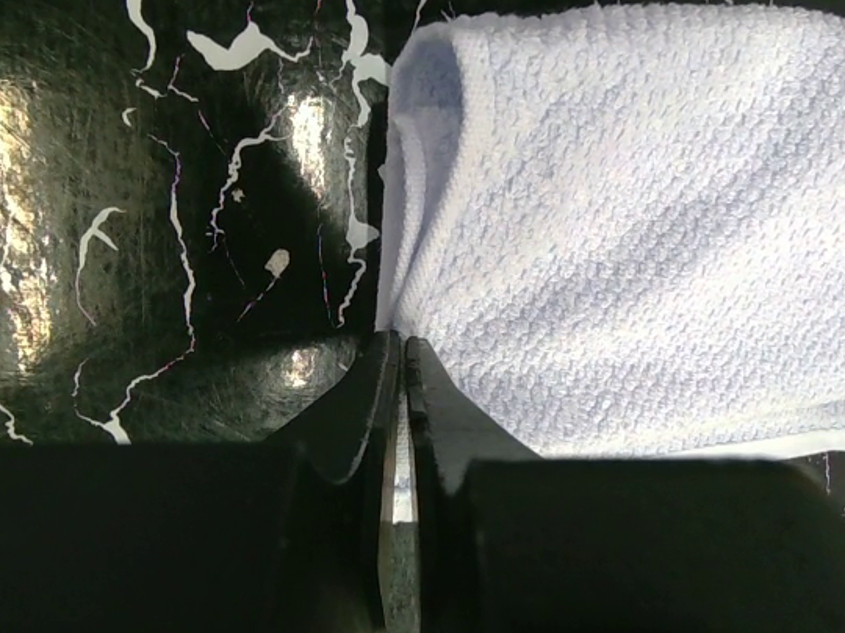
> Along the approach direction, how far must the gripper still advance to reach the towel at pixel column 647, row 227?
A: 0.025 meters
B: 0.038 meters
A
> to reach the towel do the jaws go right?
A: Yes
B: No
A
